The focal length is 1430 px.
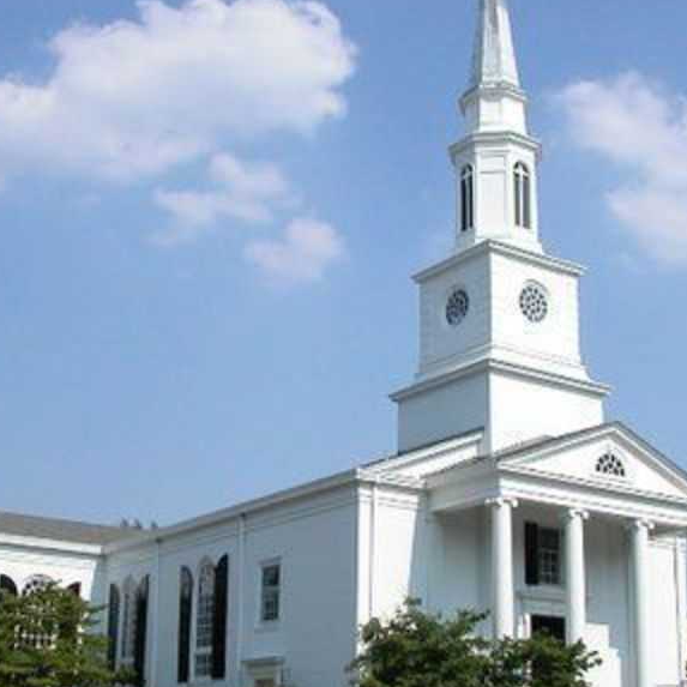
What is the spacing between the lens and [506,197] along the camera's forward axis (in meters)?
44.3

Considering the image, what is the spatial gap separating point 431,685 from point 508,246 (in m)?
14.9

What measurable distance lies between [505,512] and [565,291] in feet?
33.9

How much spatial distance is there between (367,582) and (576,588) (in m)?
5.41

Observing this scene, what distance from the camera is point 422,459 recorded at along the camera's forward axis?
3881 centimetres

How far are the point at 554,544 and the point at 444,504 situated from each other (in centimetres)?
418

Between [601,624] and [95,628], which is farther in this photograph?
[95,628]

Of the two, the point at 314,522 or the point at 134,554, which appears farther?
the point at 134,554

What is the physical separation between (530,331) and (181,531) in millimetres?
12444

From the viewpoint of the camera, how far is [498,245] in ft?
141

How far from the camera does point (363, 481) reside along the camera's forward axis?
37.3 metres

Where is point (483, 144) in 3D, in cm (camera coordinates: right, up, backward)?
(435, 617, -4452)

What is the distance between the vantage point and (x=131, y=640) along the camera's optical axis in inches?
1845

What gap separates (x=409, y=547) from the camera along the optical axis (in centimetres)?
3787

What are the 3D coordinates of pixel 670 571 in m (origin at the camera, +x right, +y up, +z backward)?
(9.93, -6.92, -43.89)

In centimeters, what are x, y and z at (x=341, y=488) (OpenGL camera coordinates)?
(-7, -384, -3792)

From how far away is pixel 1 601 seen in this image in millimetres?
40849

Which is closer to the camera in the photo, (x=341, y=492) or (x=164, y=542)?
(x=341, y=492)

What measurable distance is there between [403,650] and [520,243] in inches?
584

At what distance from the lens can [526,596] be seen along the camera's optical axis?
3922 cm

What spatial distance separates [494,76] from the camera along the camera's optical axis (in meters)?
45.6
